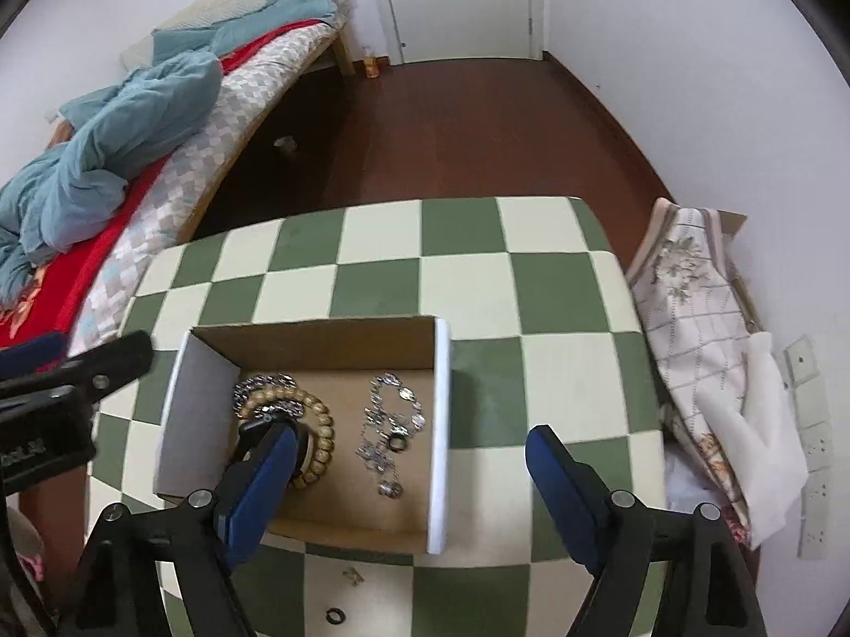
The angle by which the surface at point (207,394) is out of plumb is 1°.
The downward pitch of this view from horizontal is 60°.
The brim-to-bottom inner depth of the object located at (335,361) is 7.1 centimeters.
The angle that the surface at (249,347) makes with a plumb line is 5°.
